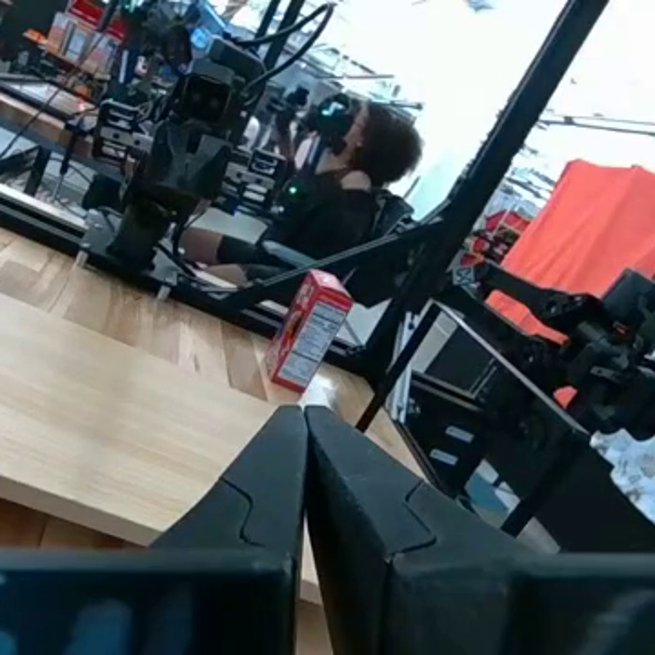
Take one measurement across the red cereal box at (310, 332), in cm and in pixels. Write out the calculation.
Actual span ~ 5.6 cm
Opposite edges: (286, 320), (330, 343)
Span in pixels = sqrt((330 - 286)**2 + (343 - 320)**2) = 50 px
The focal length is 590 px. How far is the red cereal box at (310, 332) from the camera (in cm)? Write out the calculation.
Depth = focal length * actual span / span in pixels = 590 * 5.6 / 50 = 66.1 cm
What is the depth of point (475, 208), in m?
0.740
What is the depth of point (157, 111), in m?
0.575
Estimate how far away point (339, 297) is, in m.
0.642
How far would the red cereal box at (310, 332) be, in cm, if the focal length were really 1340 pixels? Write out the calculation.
Depth = focal length * actual span / span in pixels = 1340 * 5.6 / 50 = 150.1 cm
